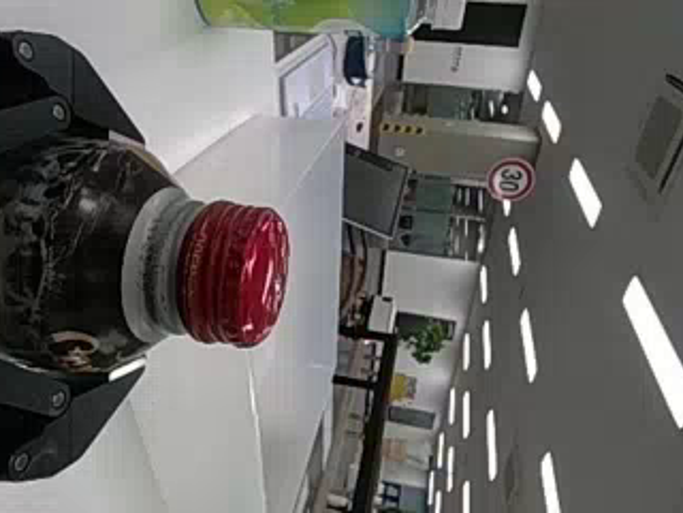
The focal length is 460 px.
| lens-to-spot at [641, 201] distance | 3.81 meters |
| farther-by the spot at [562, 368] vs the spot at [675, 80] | 1.48 meters |
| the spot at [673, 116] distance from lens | 3.48 meters |
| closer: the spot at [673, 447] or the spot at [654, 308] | The spot at [673, 447] |
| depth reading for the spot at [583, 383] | 4.42 meters |
